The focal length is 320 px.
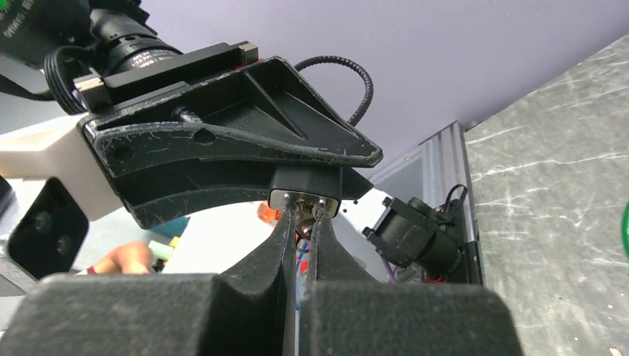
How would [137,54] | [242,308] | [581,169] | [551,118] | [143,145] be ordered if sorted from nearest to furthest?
[242,308] → [143,145] → [137,54] → [581,169] → [551,118]

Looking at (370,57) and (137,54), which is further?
(370,57)

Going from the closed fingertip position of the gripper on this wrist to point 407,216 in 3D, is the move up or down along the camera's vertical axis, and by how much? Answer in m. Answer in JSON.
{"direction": "down", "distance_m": 0.031}

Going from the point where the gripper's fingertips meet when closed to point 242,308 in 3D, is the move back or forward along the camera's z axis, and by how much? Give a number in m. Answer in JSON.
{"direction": "back", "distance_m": 0.106}

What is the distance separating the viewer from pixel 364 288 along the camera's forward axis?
1.28 inches

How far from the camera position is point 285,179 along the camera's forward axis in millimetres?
146

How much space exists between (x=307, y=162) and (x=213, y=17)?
55.1 cm

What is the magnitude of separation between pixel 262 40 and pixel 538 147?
0.497 m

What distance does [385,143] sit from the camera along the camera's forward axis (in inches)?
28.77

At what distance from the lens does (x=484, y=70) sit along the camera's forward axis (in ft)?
1.815

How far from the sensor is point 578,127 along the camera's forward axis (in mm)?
428

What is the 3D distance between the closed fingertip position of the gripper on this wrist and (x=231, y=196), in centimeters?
4.7

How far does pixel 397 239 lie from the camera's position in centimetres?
39.9

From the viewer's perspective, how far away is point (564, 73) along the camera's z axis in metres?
0.496

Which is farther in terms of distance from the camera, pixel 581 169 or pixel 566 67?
pixel 566 67

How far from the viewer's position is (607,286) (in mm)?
315

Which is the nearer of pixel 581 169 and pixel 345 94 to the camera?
pixel 581 169

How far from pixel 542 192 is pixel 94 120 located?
0.486 metres

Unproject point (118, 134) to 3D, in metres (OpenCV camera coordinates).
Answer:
(-0.079, -0.016, 0.125)

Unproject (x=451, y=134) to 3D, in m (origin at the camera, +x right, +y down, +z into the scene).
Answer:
(0.263, -0.084, 0.643)

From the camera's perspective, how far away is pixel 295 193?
0.468 ft

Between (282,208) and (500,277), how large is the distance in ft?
1.225

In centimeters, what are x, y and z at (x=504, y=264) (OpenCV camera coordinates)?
(23.8, 11.4, 41.3)

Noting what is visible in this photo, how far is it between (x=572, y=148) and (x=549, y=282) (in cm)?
18.3

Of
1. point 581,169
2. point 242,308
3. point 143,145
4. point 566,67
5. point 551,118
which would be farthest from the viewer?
point 566,67

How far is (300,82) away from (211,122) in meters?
0.050

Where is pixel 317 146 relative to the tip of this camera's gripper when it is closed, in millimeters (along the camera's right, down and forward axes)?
(5, -33, 0)
